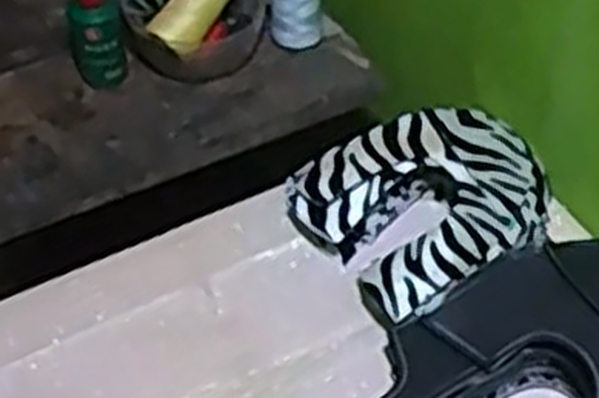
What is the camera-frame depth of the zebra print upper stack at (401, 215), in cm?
84.4
